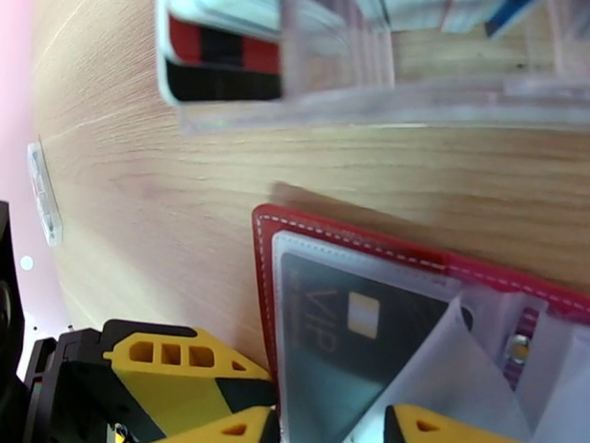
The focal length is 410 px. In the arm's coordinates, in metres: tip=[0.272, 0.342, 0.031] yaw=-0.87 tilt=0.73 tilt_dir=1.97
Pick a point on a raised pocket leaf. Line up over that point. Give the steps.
Raised pocket leaf: at (438, 353)
Going straight down, the gripper lands at: (374, 390)
Offset right in the picture ≈ 0.018 m
Offset up in the picture ≈ 0.021 m
Picture right, in the arm's axes = (cos(yaw), sin(yaw)) = (cos(-0.87), sin(-0.87)) = (0.645, -0.764)
Picture up, in the arm's axes = (-sin(yaw), cos(yaw)) = (0.764, 0.645)
Move = offset right × picture right + offset up × picture up = 0.018 × (0.645, -0.764) + 0.021 × (0.764, 0.645) = (0.028, 0.000) m
New position = tip + move = (0.272, 0.342) + (0.028, 0.000) = (0.300, 0.342) m
Distance to move = √(0.028² + 0.000²) = 0.028 m
Already lined up (within 0.02 m)? 0.028 ≥ 0.02, so no
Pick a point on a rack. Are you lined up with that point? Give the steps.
Rack: at (468, 97)
Going straight down, the gripper lands at: (374, 390)
Offset right in the picture ≈ 0.016 m
Offset up in the picture ≈ 0.075 m
Picture right, in the arm's axes = (cos(yaw), sin(yaw)) = (cos(-0.87), sin(-0.87)) = (0.645, -0.764)
Picture up, in the arm's axes = (-sin(yaw), cos(yaw)) = (0.764, 0.645)
Move = offset right × picture right + offset up × picture up = 0.016 × (0.645, -0.764) + 0.075 × (0.764, 0.645) = (0.068, 0.036) m
New position = tip + move = (0.272, 0.342) + (0.068, 0.036) = (0.340, 0.378) m
Distance to move = √(0.068² + 0.036²) = 0.077 m
Lined up (within 0.02 m)? 0.077 ≥ 0.02, so no
